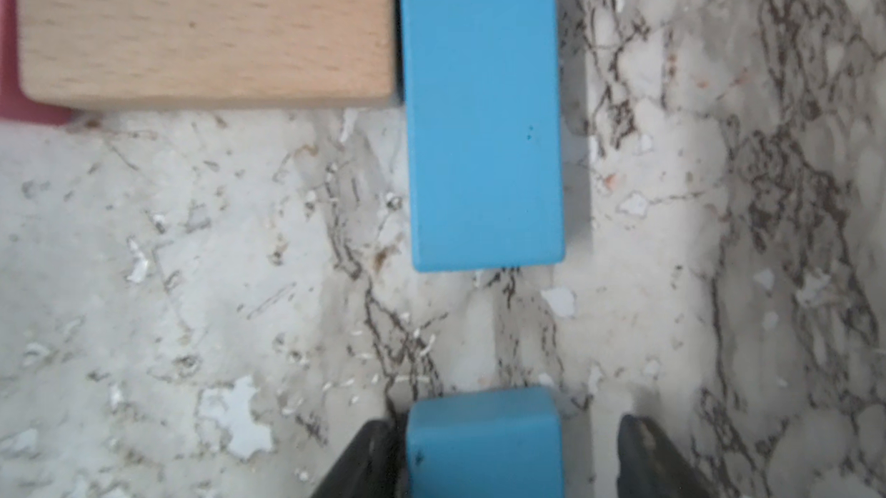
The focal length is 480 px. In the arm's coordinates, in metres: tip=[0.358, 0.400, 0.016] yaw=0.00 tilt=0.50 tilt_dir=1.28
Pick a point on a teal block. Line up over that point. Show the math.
Teal block: at (488, 493)
Where the gripper would land: (500, 452)
Offset right in the image ~ -0.003 m
Offset up in the image ~ -0.003 m
Image right, in the arm's axes = (cos(yaw), sin(yaw)) = (cos(0.00), sin(0.00)) = (1.000, 0.000)
Image up, in the arm's axes = (-sin(yaw), cos(yaw)) = (0.000, 1.000)
Move = offset right * image right + offset up * image up = -0.003 * (1.000, 0.000) + (-0.003) * (0.000, 1.000) = (-0.003, -0.003) m
Target = tip + move = (0.358, 0.400) + (-0.003, -0.003) = (0.355, 0.397) m
Distance to move = sqrt((-0.003)**2 + (-0.003)**2) = 0.004 m
Lined up before the move (within 0.02 m)? 0.004 < 0.02, so yes
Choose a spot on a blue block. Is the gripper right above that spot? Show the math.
Blue block: at (481, 96)
Where the gripper would land: (500, 452)
Offset right in the image ~ -0.005 m
Offset up in the image ~ 0.064 m
Image right, in the arm's axes = (cos(yaw), sin(yaw)) = (cos(0.00), sin(0.00)) = (1.000, 0.000)
Image up, in the arm's axes = (-sin(yaw), cos(yaw)) = (0.000, 1.000)
Move = offset right * image right + offset up * image up = -0.005 * (1.000, 0.000) + 0.064 * (0.000, 1.000) = (-0.005, 0.064) m
Target = tip + move = (0.358, 0.400) + (-0.005, 0.064) = (0.353, 0.464) m
Distance to move = sqrt((-0.005)**2 + 0.064**2) = 0.064 m
Lined up (within 0.02 m)? 0.064 >= 0.02, so no
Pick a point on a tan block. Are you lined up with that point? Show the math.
Tan block: at (206, 11)
Where the gripper would land: (500, 452)
Offset right in the image ~ -0.052 m
Offset up in the image ~ 0.076 m
Image right, in the arm's axes = (cos(yaw), sin(yaw)) = (cos(0.00), sin(0.00)) = (1.000, 0.000)
Image up, in the arm's axes = (-sin(yaw), cos(yaw)) = (0.000, 1.000)
Move = offset right * image right + offset up * image up = -0.052 * (1.000, 0.000) + 0.076 * (0.000, 1.000) = (-0.052, 0.076) m
Target = tip + move = (0.358, 0.400) + (-0.052, 0.076) = (0.306, 0.476) m
Distance to move = sqrt((-0.052)**2 + 0.076**2) = 0.092 m
Lined up (within 0.02 m)? 0.092 >= 0.02, so no
